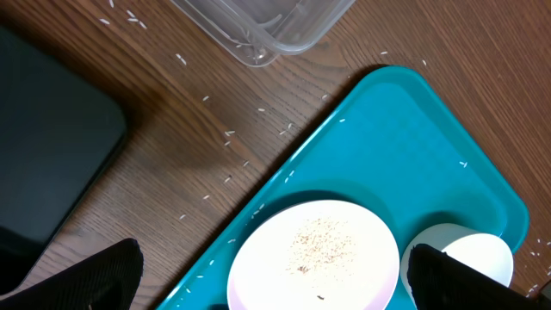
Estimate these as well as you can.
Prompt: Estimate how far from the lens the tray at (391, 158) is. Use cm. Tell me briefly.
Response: About 29.6 cm.

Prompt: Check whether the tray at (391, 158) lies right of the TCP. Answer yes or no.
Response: yes

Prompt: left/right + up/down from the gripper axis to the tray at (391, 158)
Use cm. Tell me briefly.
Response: Move 12.2 cm to the right and 6.0 cm down.

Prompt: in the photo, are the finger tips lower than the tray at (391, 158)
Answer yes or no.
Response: Yes.

